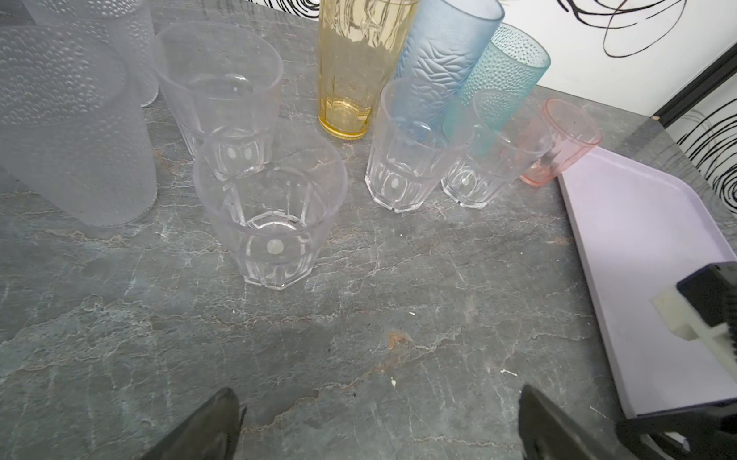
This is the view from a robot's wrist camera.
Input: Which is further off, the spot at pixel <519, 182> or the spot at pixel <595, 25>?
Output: The farther one is the spot at pixel <595, 25>.
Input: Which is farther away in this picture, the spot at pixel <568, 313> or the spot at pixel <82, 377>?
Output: The spot at pixel <568, 313> is the farther one.
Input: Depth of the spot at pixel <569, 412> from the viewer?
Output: I'd say 239 mm.
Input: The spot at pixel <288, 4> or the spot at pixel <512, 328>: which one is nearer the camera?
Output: The spot at pixel <512, 328> is closer.
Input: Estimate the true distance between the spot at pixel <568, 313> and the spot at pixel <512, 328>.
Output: 73 mm or so.
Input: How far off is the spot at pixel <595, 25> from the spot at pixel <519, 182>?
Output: About 362 mm apart.
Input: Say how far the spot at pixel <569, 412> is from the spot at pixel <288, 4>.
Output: Straight line: 600 mm.
